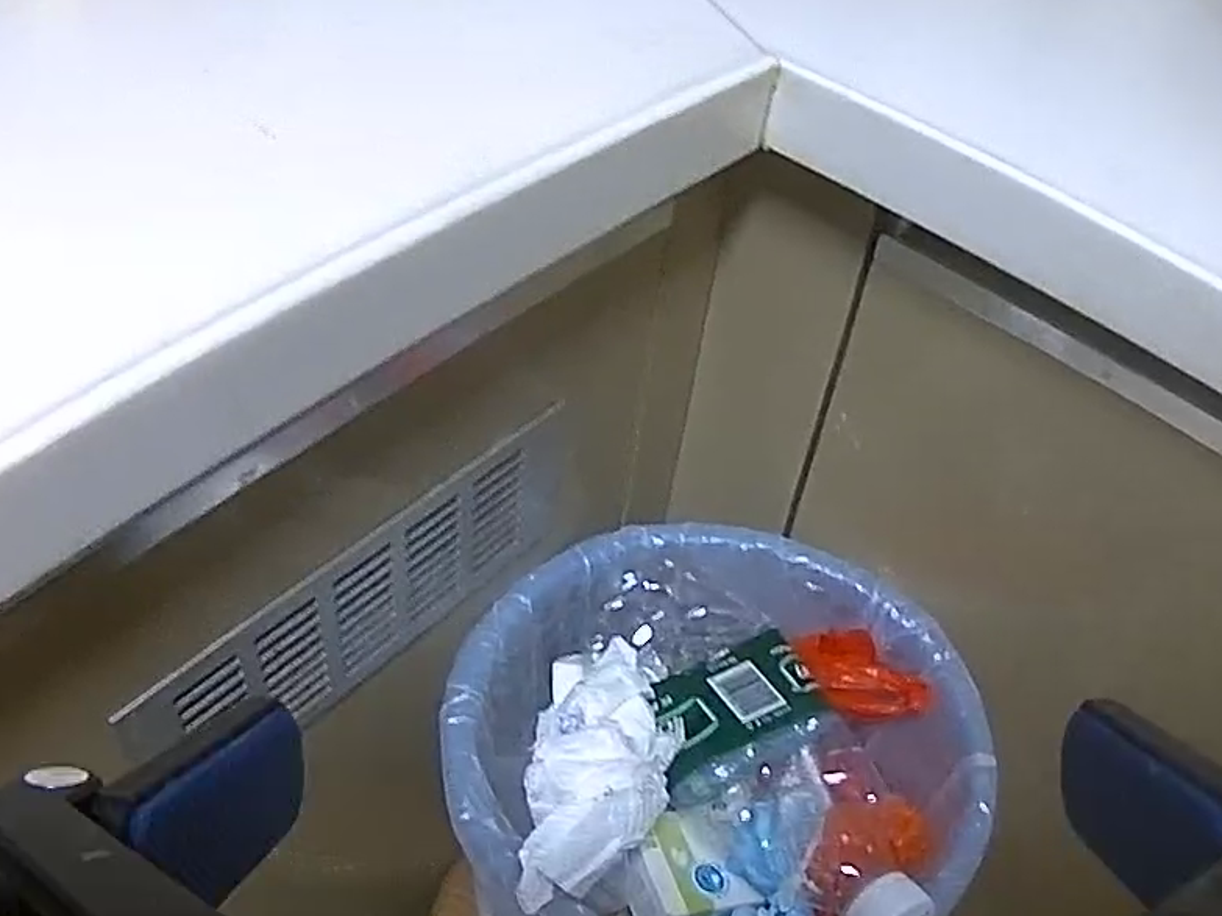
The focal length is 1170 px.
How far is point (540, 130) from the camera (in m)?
0.36
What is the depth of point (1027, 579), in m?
0.50
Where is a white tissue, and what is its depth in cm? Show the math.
Position in the image: (598, 765)
Edges: (526, 768), (667, 794)
Size in the image = √((667 - 526)² + (794 - 768)²) = 143 px
Actual size ≈ 5.1 cm
Depth = focal length · actual size / size in the image = 1170 · 5.1 / 143 = 41.7 cm
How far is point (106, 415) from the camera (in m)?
0.25
